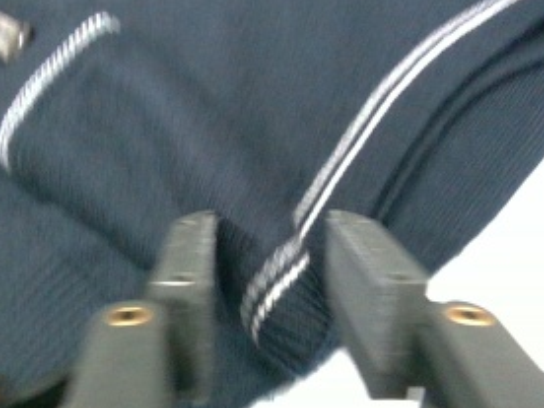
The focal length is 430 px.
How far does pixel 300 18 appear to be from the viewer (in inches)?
6.96

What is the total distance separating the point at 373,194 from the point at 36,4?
0.618 feet

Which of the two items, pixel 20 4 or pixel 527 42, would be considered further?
pixel 20 4

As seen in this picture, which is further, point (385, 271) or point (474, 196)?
point (474, 196)

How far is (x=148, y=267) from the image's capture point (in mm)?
131

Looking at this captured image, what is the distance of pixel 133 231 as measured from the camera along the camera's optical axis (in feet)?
0.440

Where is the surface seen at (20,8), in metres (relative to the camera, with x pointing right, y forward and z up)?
(-0.124, 0.202, 0.096)

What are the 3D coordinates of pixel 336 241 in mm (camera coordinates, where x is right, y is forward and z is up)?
(14, 94, -8)

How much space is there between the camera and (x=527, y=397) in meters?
0.054

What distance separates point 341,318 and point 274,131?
8.2cm

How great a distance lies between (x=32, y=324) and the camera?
126mm

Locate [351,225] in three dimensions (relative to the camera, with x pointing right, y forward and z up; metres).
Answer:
(0.017, 0.095, -0.005)

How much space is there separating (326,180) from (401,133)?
0.026 metres

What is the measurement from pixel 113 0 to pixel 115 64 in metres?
0.048

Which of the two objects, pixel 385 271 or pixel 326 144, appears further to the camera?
pixel 326 144

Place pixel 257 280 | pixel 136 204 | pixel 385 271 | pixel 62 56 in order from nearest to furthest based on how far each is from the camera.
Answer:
pixel 385 271 → pixel 257 280 → pixel 136 204 → pixel 62 56

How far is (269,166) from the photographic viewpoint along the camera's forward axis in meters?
0.142

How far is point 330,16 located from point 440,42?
1.85 inches

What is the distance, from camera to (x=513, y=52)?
0.147 m

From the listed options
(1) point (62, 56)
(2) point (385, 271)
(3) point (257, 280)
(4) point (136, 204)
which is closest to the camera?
(2) point (385, 271)

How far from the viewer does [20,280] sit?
0.137 meters

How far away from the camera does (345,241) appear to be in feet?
0.293
